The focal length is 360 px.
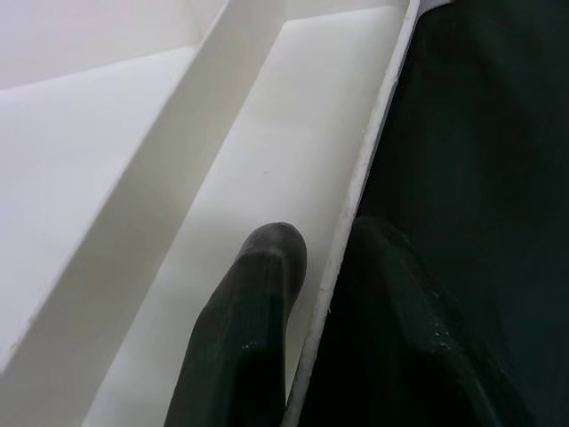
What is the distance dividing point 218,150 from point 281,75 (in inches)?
2.20

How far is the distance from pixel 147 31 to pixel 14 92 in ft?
0.398

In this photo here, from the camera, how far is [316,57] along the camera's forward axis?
19.0 cm

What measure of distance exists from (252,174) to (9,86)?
23.0 cm

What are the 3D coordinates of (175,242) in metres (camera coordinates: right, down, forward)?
(-0.046, 0.012, 0.149)

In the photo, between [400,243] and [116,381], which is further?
[116,381]

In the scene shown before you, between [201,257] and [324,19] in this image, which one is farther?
[324,19]

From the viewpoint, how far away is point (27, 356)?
0.097 m

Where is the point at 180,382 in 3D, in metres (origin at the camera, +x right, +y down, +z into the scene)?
(-0.018, 0.028, 0.060)

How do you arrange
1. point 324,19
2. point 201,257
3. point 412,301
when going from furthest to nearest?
point 324,19 > point 201,257 > point 412,301

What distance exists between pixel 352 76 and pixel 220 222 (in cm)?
9.5

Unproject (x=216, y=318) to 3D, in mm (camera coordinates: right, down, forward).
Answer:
(-12, 19, 63)

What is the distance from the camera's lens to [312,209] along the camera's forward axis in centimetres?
13.5

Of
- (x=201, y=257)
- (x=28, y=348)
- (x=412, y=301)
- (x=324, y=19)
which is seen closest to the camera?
(x=412, y=301)

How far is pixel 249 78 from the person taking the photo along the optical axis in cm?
18.6

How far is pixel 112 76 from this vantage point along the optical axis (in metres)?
0.239

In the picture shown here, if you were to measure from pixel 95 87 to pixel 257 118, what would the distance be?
136mm

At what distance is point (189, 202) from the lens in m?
0.157

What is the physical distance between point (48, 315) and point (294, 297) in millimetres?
74

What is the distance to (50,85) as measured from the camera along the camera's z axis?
0.838 feet

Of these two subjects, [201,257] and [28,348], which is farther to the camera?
[201,257]

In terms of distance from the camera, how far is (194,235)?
0.489 ft

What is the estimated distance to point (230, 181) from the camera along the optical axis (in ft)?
0.521
